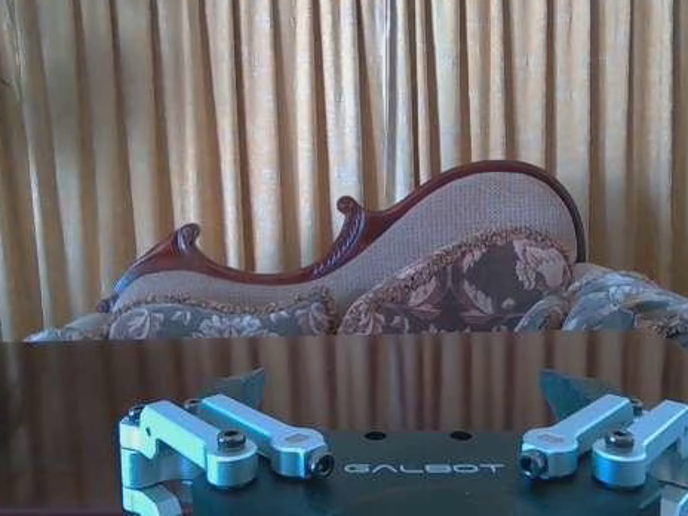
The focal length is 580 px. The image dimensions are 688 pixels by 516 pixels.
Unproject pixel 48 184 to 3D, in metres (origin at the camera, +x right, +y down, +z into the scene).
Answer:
(-1.307, -0.327, 2.626)

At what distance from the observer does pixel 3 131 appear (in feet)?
8.569

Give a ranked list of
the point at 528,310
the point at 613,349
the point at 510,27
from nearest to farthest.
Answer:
the point at 613,349
the point at 528,310
the point at 510,27

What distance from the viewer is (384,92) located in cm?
246.0

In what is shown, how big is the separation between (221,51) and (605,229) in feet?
6.052

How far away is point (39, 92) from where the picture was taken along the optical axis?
8.452ft

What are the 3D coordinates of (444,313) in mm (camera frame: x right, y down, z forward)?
(300, 165, 1722)

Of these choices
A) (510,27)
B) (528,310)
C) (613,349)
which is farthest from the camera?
(510,27)

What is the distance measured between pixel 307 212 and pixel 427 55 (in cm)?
85.5

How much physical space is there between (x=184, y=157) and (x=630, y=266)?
2023 mm

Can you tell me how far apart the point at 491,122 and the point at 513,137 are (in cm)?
12.0

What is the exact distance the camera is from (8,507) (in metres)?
0.444

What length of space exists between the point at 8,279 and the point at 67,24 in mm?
1156

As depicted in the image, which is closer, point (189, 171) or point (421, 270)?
point (421, 270)

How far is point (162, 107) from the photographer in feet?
8.420

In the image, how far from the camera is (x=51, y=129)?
2.601 m

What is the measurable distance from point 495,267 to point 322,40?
132.9cm

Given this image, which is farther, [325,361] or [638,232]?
[638,232]

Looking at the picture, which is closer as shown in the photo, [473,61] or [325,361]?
[325,361]

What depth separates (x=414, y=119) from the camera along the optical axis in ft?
8.150

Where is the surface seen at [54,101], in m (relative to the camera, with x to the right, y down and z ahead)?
(-1.265, -0.687, 2.582)

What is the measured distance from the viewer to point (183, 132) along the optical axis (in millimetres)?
2562

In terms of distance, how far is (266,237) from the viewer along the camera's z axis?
101.50 inches
